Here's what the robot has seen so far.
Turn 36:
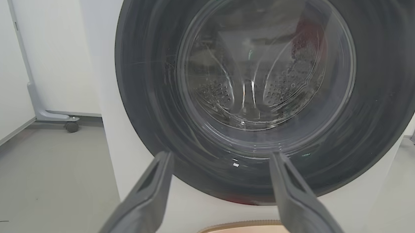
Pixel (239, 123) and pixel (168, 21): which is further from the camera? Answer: Pixel (239, 123)
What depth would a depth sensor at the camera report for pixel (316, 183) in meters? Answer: 0.426m
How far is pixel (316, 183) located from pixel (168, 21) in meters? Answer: 0.373m
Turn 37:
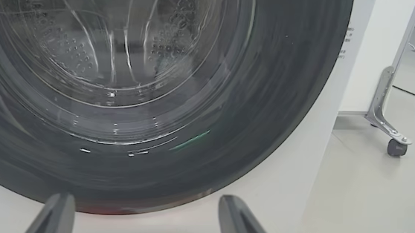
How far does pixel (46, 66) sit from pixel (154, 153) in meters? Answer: 0.164m
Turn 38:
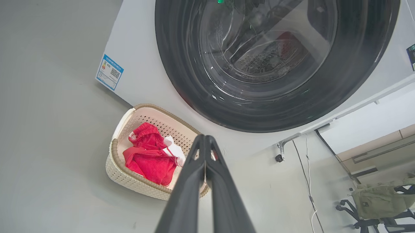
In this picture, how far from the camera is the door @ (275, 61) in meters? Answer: 0.392m
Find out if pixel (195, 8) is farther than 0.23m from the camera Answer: Yep
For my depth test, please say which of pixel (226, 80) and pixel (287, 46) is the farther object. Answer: Pixel (226, 80)
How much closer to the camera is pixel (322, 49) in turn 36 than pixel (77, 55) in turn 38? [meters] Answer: 0.135m
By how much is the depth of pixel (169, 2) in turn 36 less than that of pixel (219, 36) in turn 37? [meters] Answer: 0.071m
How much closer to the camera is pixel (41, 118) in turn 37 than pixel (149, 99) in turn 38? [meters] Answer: 0.091m
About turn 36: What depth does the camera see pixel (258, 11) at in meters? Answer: 0.384m
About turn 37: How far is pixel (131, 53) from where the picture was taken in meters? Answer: 0.434m
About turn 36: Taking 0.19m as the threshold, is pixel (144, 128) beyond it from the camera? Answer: Yep
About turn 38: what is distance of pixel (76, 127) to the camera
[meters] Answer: 0.413m
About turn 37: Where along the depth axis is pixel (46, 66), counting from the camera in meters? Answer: 0.410m
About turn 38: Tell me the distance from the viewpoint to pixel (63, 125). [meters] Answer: 0.394m
